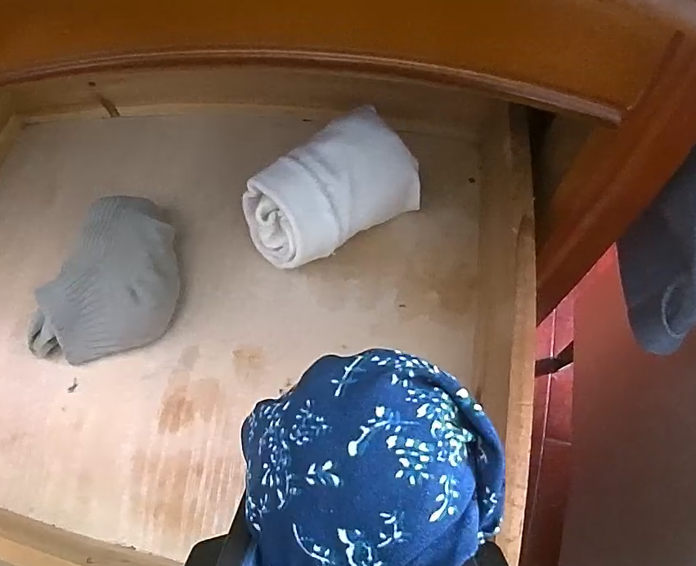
[request] What's the depth of the blue floral underwear at x=374, y=478 in this frame?
a. 1 inch b. 3 inches
[reply] b
[request] What's the camera depth reading for the spot at x=494, y=203?
a. 6 inches b. 10 inches c. 17 inches d. 28 inches
[reply] b
[request] Check whether the distance from the camera to the spot at x=505, y=370 is below 3 inches.
a. No b. Yes
[reply] a
[request] Estimate the distance between the camera and the spot at x=495, y=361.
a. 3 inches b. 4 inches c. 6 inches d. 8 inches
[reply] d
